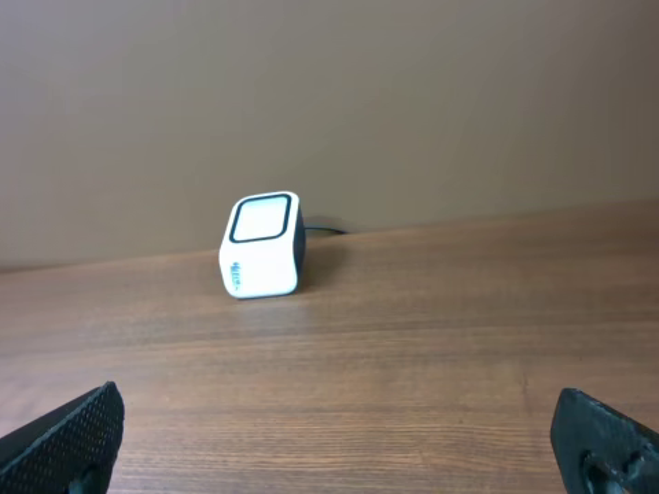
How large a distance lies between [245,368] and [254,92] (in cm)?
34.7

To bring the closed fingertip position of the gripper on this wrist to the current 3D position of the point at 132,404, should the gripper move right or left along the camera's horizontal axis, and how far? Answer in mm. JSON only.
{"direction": "left", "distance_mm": 177}

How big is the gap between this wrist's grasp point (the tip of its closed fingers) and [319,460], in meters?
0.241

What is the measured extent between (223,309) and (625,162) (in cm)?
52.3

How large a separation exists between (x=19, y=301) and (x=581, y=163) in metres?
0.793

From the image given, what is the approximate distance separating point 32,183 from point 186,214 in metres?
0.245

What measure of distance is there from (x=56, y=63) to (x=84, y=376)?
0.414 meters

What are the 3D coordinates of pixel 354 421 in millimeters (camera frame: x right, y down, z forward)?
(19, 131, 333)

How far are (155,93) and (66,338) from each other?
0.326m

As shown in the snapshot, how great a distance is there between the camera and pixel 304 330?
452mm

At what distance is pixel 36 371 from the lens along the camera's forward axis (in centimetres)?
47.6

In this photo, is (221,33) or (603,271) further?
(221,33)

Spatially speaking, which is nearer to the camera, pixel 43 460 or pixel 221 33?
pixel 43 460

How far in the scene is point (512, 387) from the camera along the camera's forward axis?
33.2 cm

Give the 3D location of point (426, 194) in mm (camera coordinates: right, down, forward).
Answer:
(131, -71, 599)

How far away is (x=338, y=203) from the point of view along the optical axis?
2.050 feet

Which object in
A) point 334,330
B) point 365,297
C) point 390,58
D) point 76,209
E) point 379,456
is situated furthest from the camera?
point 76,209

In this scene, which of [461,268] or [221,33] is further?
[221,33]

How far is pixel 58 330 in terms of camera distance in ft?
1.801

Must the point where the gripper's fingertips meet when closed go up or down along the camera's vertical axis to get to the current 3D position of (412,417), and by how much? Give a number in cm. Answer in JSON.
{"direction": "down", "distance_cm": 9.1}

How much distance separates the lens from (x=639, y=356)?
33.5 cm

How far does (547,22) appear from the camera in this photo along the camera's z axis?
485mm

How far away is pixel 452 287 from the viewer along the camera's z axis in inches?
18.41

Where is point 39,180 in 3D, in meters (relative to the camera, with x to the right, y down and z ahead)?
(-0.440, -0.101, 0.678)

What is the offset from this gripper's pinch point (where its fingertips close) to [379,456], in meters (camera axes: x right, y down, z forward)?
(0.033, 0.108, 0.207)

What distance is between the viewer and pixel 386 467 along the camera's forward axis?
29.3 cm

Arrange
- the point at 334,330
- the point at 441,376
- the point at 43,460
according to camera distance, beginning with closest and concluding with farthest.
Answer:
the point at 43,460 → the point at 441,376 → the point at 334,330
